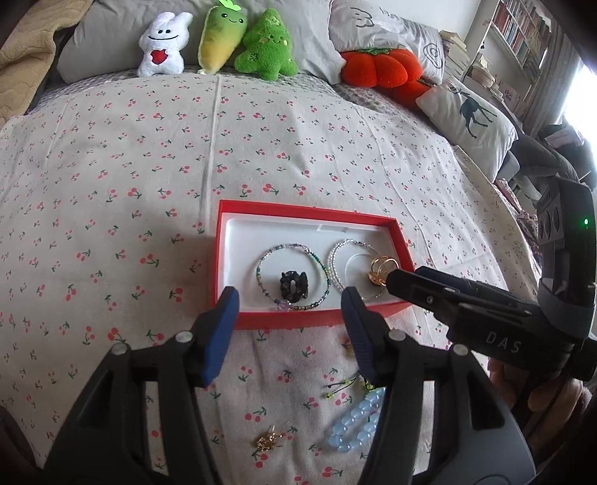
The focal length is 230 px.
Which object has the greater depth, the red box located at (x=249, y=320) or the deer-print pillow located at (x=471, y=123)? Reply in plain English.
Answer: The deer-print pillow is further.
the dark charm located at (x=293, y=283), width
In cm, please. Reply in plain English.
Answer: My estimate is 2.0 cm.
Depth of the dark charm located at (x=293, y=283) from the viewer? In cm, please. Reply in plain English.
Answer: It's about 16.8 cm away.
